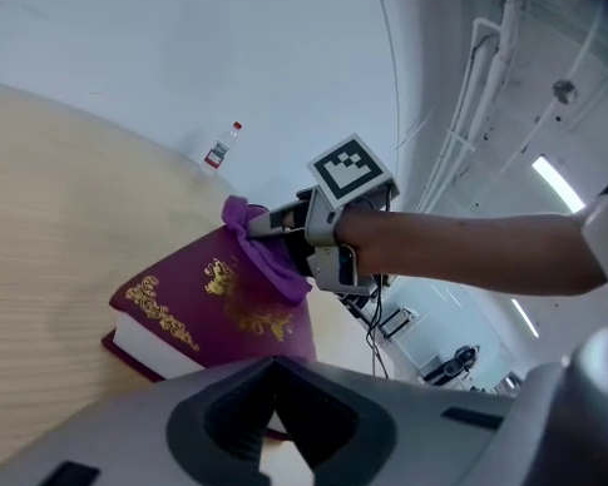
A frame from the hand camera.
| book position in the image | x=206, y=312 |
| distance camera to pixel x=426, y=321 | 435.3 cm |
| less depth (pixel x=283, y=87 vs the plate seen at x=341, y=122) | No plate in this image |
